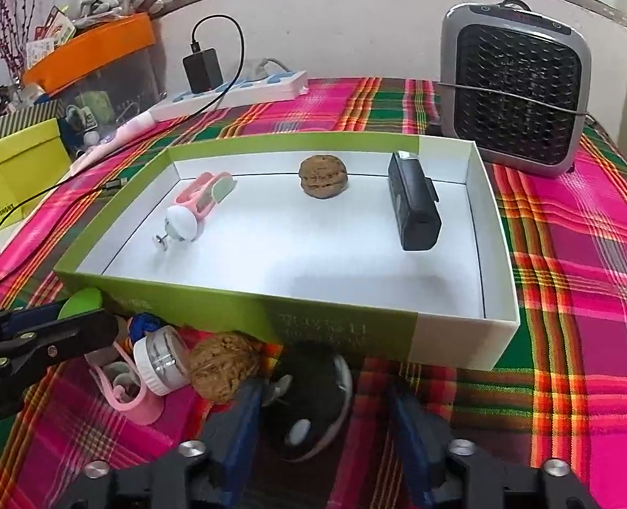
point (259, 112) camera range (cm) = 38.9
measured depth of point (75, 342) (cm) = 11.6
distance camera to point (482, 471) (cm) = 5.8
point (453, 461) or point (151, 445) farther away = point (151, 445)
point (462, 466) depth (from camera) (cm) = 6.2
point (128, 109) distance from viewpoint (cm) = 53.1
